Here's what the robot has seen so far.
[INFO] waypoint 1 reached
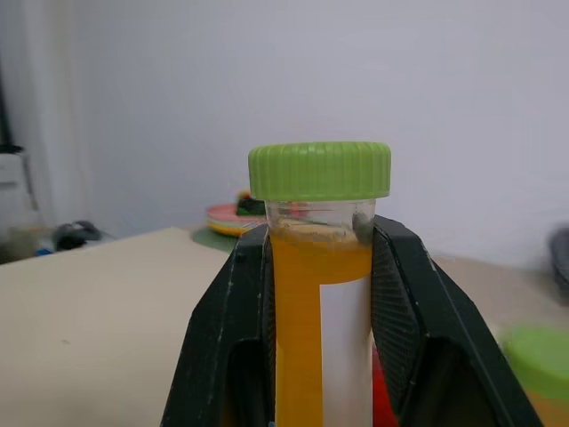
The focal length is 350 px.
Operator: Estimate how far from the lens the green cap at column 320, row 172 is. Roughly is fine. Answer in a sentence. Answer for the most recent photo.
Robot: It's about 71 mm away.
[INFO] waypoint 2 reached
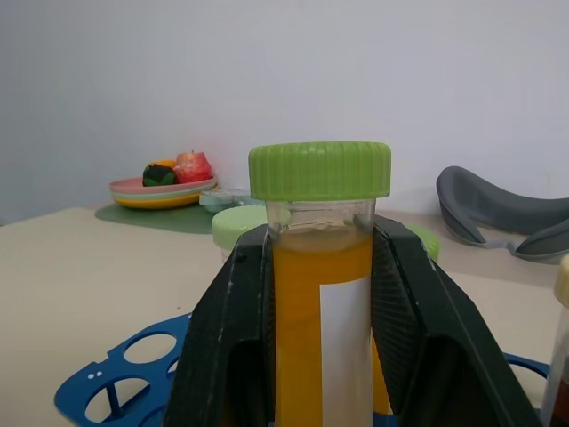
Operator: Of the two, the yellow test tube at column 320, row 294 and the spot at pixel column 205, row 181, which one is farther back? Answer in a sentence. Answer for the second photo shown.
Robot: The more distant is the spot at pixel column 205, row 181.
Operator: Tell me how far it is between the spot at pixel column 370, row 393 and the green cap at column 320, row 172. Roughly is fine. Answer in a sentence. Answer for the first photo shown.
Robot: That's roughly 61 mm.
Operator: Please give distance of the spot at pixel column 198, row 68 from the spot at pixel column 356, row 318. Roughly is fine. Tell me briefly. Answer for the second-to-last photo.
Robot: Straight line: 897 mm.
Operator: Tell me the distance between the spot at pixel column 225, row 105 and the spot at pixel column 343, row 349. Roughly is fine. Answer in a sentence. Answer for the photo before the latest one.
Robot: The distance is about 824 mm.
